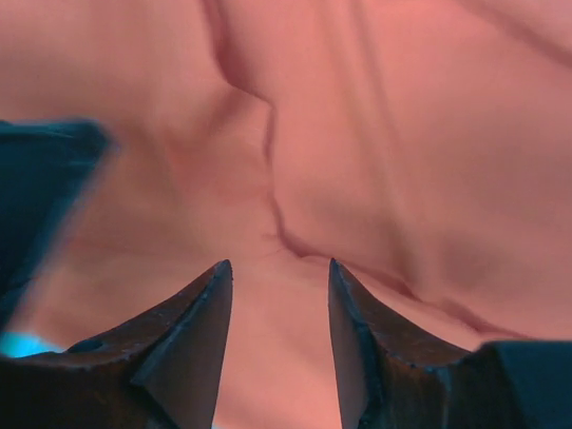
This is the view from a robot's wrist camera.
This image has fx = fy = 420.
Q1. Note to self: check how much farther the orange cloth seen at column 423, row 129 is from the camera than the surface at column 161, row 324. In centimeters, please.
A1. 9.7

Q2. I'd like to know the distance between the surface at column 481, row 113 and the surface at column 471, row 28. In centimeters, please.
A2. 3.5

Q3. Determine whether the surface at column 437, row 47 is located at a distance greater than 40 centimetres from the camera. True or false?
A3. false

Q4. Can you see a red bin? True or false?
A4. false

